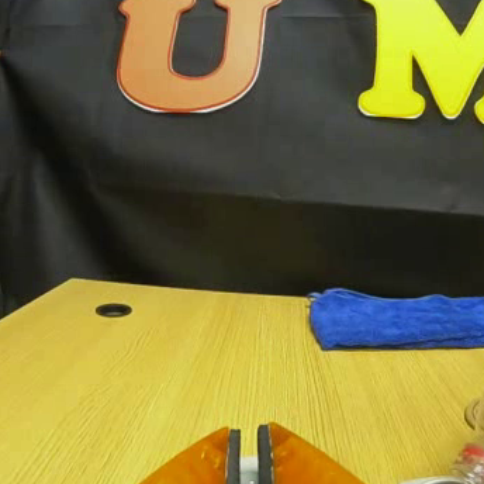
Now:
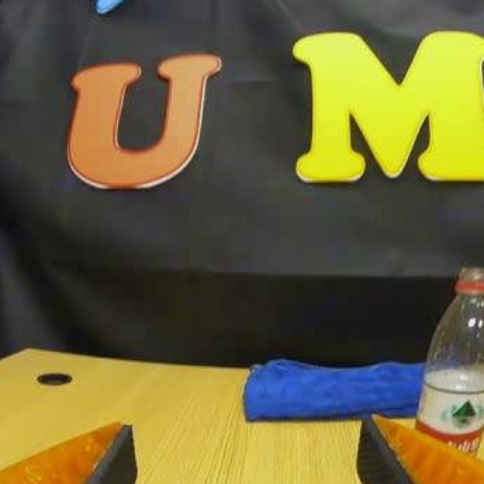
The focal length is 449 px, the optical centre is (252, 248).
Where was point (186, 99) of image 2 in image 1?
[245, 28]
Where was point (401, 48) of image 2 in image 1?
[463, 1]
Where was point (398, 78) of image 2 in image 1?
[460, 28]
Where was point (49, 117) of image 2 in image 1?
[95, 41]
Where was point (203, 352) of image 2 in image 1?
[256, 279]
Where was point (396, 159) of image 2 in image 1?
[454, 103]
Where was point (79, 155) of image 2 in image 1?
[130, 78]
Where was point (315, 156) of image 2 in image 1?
[378, 93]
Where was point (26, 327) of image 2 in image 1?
[66, 253]
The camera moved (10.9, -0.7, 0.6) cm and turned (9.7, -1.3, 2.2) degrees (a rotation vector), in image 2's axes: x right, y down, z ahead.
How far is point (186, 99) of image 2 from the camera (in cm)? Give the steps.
Same point in image 1: (245, 28)
Lens distortion: too large to triangulate
Estimated depth ≈ 76.2 cm
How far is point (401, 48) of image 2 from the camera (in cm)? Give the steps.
Same point in image 1: (463, 1)
Lens distortion: too large to triangulate
Estimated depth ≈ 67.0 cm
